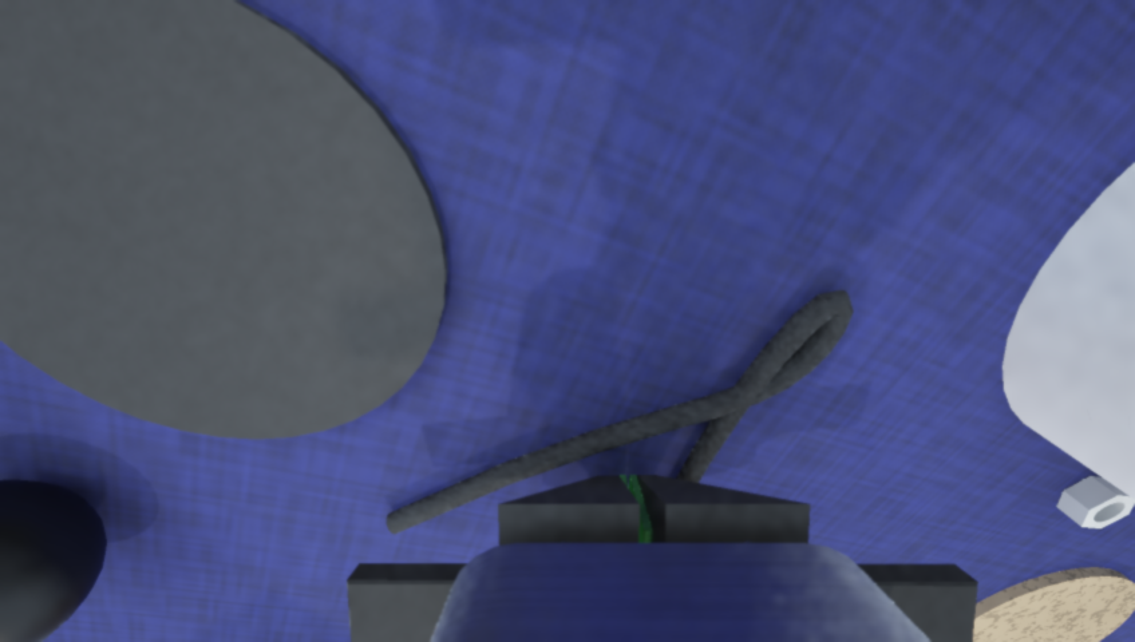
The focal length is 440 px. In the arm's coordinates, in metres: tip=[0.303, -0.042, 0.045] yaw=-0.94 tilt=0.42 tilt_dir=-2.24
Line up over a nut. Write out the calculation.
Nut: pixel (1092, 499)
Spot straight below the gripper: (625, 484)
Error right in the picture ≈ 0.161 m
Error up in the picture ≈ -0.022 m
Picture right, in the arm's axes = (cos(yaw), sin(yaw)) = (cos(-0.94), sin(-0.94)) = (0.590, -0.808)
Picture up, in the arm's axes = (-sin(yaw), cos(yaw)) = (0.808, 0.590)
Move = error right × picture right + error up × picture up = 0.161 × (0.590, -0.808) + (-0.022) × (0.808, 0.590) = (0.077, -0.143) m
Target = tip + move = (0.303, -0.042) + (0.077, -0.143) = (0.380, -0.185) m
Distance to move = √(0.077² + (-0.143)²) = 0.162 m
Already lined up (within 0.02 m)? 0.162 ≥ 0.02, so no
